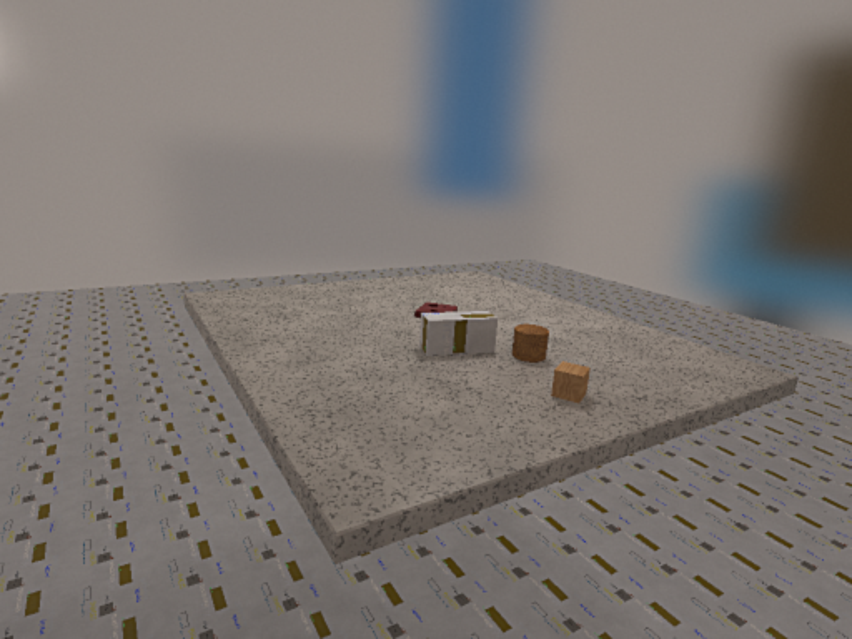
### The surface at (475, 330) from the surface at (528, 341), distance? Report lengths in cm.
8.1 centimetres

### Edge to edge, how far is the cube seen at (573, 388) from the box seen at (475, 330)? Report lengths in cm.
13.8 centimetres

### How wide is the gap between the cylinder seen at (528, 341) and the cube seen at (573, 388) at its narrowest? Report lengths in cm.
8.4 centimetres

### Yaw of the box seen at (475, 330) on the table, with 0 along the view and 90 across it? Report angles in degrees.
73 degrees

